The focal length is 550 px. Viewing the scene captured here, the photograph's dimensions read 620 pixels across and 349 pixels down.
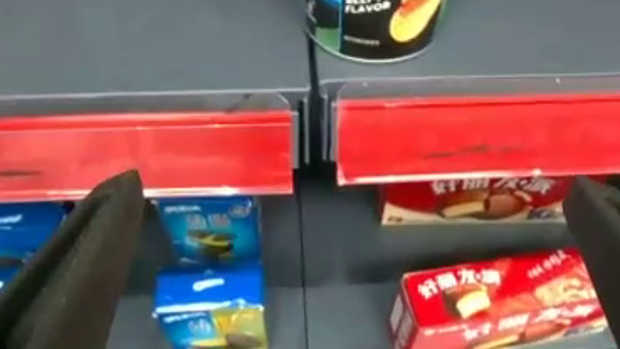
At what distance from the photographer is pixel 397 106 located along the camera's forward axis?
0.24 meters

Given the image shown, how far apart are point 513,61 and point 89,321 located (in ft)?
0.69

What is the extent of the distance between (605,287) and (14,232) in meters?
0.49

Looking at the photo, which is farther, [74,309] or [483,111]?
[483,111]

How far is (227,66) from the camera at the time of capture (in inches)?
9.87

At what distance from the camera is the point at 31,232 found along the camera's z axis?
485mm

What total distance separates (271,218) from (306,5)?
1.251ft

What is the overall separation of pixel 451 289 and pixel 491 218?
151mm

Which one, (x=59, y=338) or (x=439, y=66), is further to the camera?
(x=439, y=66)

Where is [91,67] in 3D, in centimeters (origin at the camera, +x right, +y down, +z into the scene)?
(-9.8, -4.8, 25.1)

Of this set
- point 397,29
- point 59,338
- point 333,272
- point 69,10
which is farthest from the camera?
point 333,272

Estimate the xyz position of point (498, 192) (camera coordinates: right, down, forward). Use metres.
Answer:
(0.193, 0.018, 0.557)

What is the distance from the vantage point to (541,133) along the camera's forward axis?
0.24 metres

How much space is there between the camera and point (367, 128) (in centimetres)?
24.1

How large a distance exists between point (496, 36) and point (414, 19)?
4.9cm

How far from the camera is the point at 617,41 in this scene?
251mm

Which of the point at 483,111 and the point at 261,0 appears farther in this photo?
the point at 261,0

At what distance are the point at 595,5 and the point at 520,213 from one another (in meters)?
0.35

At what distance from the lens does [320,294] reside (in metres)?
0.56

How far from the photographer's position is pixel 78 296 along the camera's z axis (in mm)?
89

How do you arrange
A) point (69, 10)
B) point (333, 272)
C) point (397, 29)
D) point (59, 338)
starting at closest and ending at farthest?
1. point (59, 338)
2. point (397, 29)
3. point (69, 10)
4. point (333, 272)

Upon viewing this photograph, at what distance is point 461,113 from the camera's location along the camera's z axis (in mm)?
239

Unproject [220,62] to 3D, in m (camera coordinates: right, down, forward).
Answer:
(-0.040, -0.050, 0.251)
